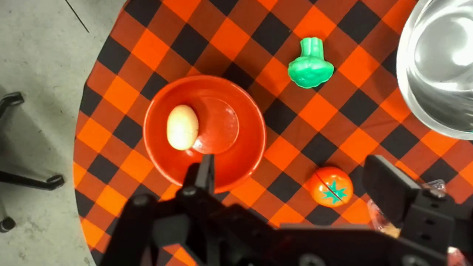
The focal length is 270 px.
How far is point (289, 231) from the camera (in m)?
0.10
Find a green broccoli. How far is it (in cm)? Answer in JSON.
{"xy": [311, 68], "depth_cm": 32.2}
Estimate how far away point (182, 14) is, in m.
0.36
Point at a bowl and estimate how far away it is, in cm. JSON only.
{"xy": [240, 129], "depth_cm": 39.6}
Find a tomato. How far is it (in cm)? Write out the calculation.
Position in the image: (332, 186)
Edge pixels: (310, 193), (351, 180)
Span in pixels = √((351 - 310)² + (193 - 180)²) = 43 px
True span ≈ 5.7 cm
Distance from the camera = focal length · true span / span in pixels = 270 · 5.7 / 43 = 35.8 cm
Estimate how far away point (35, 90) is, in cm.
109.1
